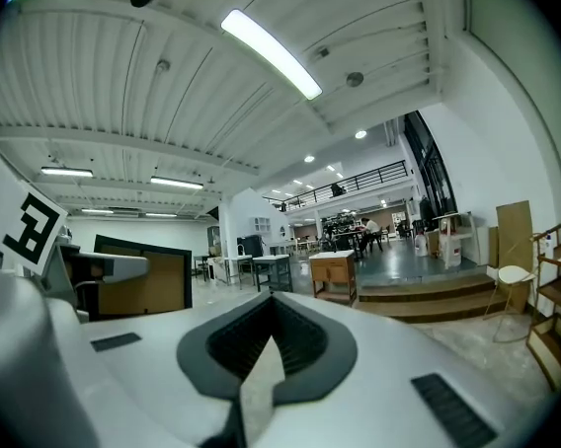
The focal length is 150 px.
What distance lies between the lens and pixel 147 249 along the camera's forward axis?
17.5 centimetres

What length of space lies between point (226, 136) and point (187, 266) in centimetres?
257.3

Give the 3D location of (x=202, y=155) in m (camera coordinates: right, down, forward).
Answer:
(-1.446, -1.285, 2.422)

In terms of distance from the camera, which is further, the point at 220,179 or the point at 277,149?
the point at 220,179

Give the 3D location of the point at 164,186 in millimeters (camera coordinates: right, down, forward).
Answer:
(-3137, -986, 3314)

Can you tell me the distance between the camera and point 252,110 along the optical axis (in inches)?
67.69

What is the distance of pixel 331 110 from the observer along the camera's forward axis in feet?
6.191

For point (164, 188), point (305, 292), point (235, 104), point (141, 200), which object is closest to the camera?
point (235, 104)

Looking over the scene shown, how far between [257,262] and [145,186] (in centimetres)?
351.9

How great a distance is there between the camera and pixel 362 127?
1.971 metres

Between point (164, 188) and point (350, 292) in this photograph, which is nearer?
point (350, 292)

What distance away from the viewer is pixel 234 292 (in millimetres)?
3234

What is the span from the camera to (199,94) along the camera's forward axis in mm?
1269

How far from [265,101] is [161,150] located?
1.834 m

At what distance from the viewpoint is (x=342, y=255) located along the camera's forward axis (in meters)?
2.104

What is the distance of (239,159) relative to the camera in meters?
2.942

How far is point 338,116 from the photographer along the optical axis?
6.727 ft

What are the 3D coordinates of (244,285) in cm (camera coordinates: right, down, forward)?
(-93.8, 164.0, 372.9)

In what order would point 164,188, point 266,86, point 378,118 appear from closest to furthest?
point 266,86 < point 378,118 < point 164,188

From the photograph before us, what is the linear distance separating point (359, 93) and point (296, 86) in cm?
111.4

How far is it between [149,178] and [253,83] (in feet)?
10.791

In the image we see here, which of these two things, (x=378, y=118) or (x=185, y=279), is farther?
(x=378, y=118)

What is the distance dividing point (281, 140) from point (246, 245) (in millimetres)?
2975
